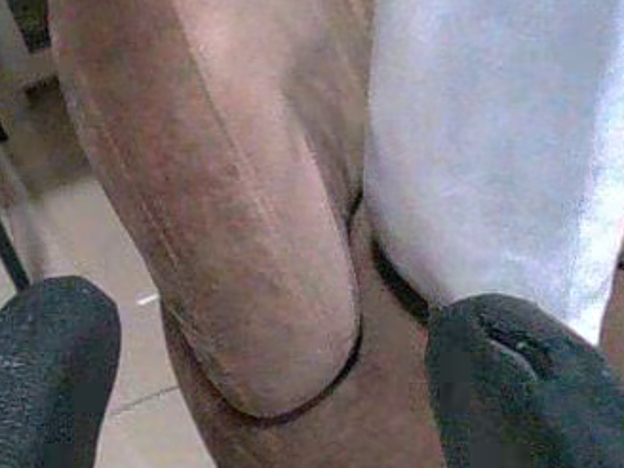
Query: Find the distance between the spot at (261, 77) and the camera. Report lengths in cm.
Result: 51.0
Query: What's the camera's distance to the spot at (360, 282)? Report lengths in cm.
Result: 65.3
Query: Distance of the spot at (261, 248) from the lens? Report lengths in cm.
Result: 47.3
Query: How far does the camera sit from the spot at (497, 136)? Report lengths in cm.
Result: 44.1
